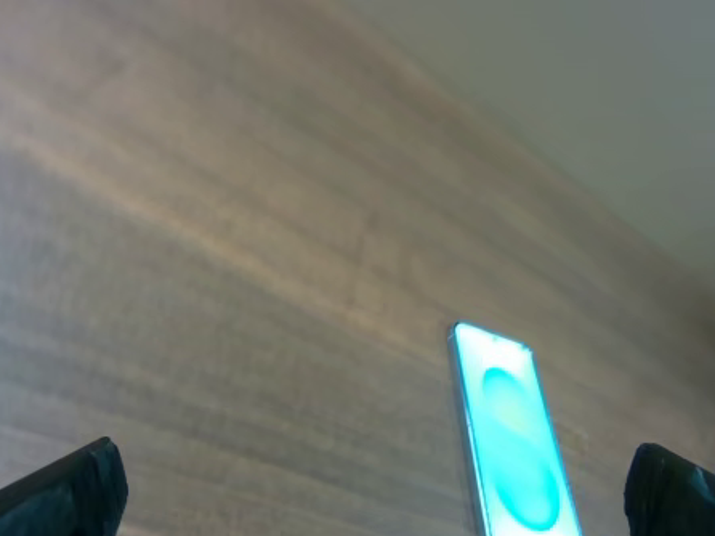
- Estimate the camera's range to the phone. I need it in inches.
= 10.3
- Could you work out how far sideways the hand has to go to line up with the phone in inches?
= 3.0 right
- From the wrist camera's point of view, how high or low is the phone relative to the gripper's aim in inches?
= 6.1 down
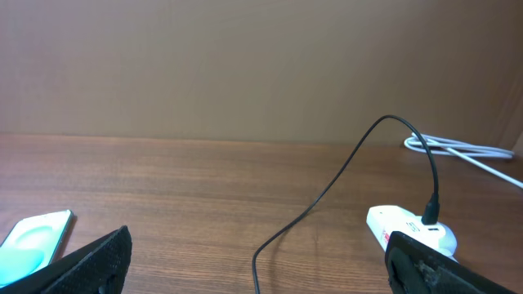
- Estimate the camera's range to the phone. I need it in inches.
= 12.9
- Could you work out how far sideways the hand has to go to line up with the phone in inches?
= 11.2 left
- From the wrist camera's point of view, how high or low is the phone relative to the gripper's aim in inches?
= 7.0 down
